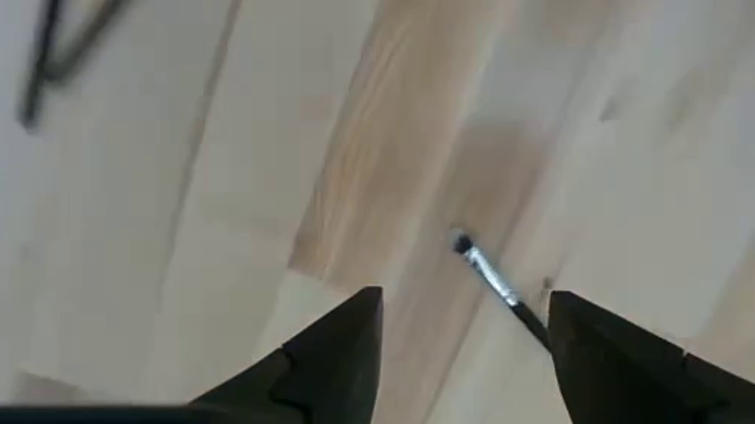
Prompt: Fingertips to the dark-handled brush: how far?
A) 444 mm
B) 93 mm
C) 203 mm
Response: B) 93 mm

